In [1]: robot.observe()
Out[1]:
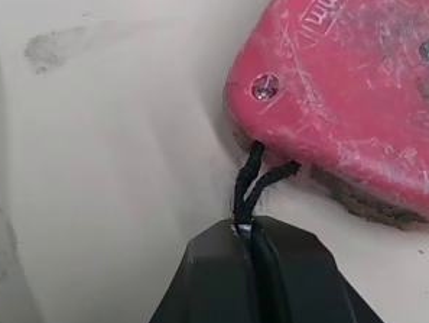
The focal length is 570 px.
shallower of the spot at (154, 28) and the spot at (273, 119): spot at (273, 119)
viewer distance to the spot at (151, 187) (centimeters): 11
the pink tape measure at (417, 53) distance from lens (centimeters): 10
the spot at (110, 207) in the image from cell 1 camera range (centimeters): 11
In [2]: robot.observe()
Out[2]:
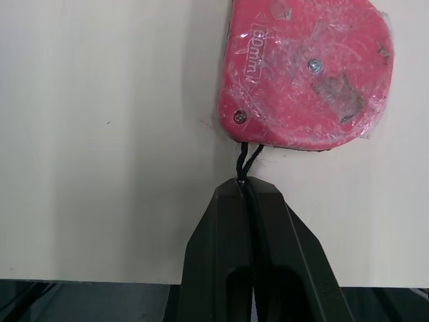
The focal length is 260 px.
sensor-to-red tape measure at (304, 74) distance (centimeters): 9
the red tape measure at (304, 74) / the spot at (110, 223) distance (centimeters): 9
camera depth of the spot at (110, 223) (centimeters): 10
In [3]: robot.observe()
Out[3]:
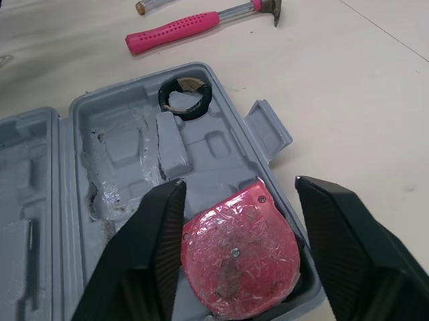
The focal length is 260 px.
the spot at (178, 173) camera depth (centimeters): 19
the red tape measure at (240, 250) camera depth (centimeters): 14
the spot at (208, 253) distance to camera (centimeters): 14
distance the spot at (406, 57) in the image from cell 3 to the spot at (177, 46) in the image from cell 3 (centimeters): 25
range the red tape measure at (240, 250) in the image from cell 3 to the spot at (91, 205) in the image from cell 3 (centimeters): 10
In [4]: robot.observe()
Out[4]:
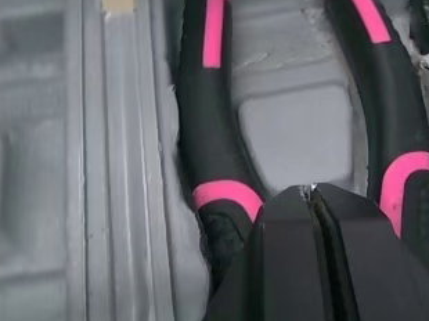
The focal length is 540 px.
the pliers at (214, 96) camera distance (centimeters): 12
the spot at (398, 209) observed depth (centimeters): 10
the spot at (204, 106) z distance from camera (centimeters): 12
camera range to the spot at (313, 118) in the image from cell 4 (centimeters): 14
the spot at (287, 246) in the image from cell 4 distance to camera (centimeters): 7
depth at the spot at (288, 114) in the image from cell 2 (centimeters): 9
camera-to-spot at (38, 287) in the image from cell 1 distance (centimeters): 10
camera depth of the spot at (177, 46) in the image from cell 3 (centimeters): 31
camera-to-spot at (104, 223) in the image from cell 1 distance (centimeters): 11
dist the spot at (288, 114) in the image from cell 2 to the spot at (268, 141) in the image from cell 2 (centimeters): 1
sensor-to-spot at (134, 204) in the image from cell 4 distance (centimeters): 11
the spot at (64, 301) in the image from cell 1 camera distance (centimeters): 10
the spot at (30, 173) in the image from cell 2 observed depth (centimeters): 10
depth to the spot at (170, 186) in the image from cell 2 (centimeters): 10
